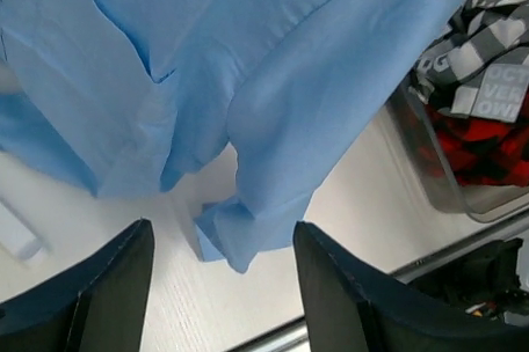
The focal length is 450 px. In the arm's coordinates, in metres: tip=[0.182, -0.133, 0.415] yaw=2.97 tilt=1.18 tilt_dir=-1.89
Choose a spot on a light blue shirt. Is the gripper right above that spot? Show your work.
Light blue shirt: at (168, 27)
Spot straight below the gripper: (111, 286)
Error right in the picture: about -0.015 m (as if seen from straight overhead; perspective puts the point's pixel right of the landing spot)
Error up in the picture: about 0.103 m
Picture right, in the arm's axes = (cos(yaw), sin(yaw)) = (cos(2.97), sin(2.97)) = (-0.985, 0.171)
Picture up, in the arm's axes = (-sin(yaw), cos(yaw)) = (-0.171, -0.985)
Move = error right * picture right + error up * picture up = -0.015 * (-0.985, 0.171) + 0.103 * (-0.171, -0.985) = (-0.003, -0.104) m
New position = tip + move = (0.182, -0.133) + (-0.003, -0.104) = (0.179, -0.237) m
Length of the move = sqrt((-0.003)^2 + (-0.104)^2) = 0.104 m
Lined up (within 0.02 m)? 0.104 >= 0.02, so no
